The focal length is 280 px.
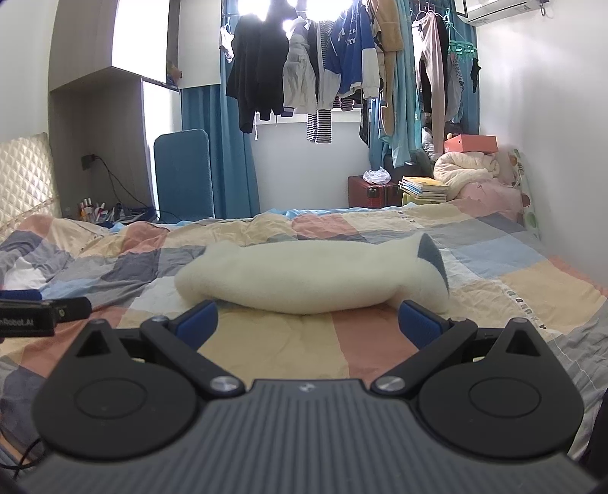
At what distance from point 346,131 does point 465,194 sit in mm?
1227

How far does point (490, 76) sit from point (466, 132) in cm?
53.9

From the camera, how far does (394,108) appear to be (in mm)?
1458

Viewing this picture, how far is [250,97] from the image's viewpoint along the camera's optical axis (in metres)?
1.352

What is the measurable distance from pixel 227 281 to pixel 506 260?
0.628 m

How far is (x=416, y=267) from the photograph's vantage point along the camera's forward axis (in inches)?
17.02

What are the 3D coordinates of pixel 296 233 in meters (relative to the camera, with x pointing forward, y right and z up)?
(0.767, -0.037, 0.006)

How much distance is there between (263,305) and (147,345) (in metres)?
0.402

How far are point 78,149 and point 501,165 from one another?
2752mm

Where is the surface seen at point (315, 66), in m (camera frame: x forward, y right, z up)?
(1.588, 0.032, 1.093)

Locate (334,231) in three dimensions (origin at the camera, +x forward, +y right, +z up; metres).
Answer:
(0.790, 0.067, 0.013)

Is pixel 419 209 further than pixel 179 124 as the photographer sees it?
No

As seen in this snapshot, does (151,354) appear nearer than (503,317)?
Yes

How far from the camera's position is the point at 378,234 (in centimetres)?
76.1

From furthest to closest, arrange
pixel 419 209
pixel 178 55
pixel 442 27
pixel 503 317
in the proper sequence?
1. pixel 178 55
2. pixel 442 27
3. pixel 419 209
4. pixel 503 317

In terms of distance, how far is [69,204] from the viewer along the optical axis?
1118 millimetres

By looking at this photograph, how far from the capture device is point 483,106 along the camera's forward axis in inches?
70.93

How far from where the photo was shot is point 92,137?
125.1 centimetres

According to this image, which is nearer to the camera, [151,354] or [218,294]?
[151,354]

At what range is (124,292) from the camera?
0.557 m

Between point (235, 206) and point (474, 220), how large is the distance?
1.874m

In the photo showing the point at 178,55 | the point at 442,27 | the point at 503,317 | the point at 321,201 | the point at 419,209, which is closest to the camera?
the point at 503,317

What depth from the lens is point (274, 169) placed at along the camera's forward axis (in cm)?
237.3
